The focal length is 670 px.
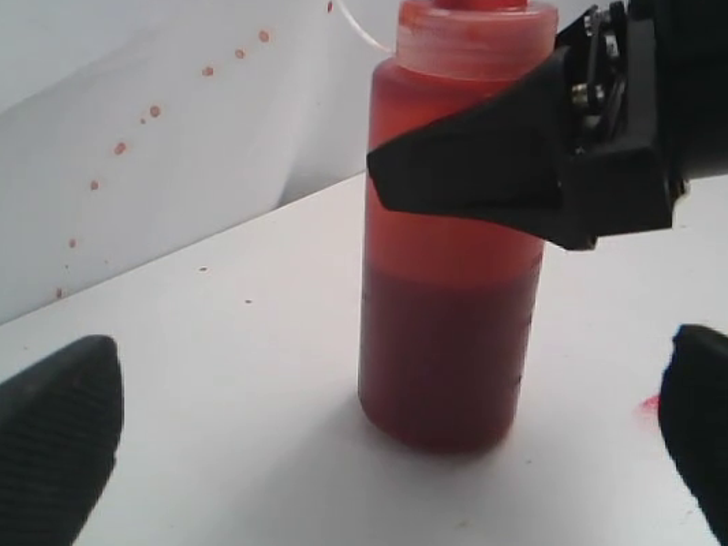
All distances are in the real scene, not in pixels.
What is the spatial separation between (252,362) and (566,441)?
0.487ft

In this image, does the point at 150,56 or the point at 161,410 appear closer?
the point at 161,410

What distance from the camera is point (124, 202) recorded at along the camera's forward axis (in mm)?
390

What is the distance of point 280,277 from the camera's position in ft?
1.314

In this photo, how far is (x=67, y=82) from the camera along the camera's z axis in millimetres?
334

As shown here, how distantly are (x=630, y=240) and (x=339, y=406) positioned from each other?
23.3 centimetres

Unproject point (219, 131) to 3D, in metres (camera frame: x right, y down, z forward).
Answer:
(-0.090, -0.088, 0.418)

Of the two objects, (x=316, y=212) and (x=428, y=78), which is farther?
(x=316, y=212)

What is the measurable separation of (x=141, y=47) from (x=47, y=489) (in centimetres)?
31.4

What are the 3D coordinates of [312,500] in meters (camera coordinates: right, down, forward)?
(-0.019, 0.084, 0.259)

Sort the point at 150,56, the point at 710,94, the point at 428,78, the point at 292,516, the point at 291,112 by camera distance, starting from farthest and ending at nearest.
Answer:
the point at 291,112, the point at 150,56, the point at 292,516, the point at 428,78, the point at 710,94

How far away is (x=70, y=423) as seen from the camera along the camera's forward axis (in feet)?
0.304

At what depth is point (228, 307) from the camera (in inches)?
14.70

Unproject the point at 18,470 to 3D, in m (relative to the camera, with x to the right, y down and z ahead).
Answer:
(-0.041, 0.023, 0.084)

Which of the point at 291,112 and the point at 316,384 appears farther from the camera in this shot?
the point at 291,112

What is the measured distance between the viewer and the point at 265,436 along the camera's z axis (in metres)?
0.289

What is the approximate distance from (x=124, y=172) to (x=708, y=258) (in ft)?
1.137

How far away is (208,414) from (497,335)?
0.135 m

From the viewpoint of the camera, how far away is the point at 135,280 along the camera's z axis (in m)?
0.401

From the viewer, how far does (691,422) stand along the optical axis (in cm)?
10.1

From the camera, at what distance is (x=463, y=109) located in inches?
7.10

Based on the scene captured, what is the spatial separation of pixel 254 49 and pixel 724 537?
38.1cm

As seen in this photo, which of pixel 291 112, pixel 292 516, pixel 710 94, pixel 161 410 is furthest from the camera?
pixel 291 112
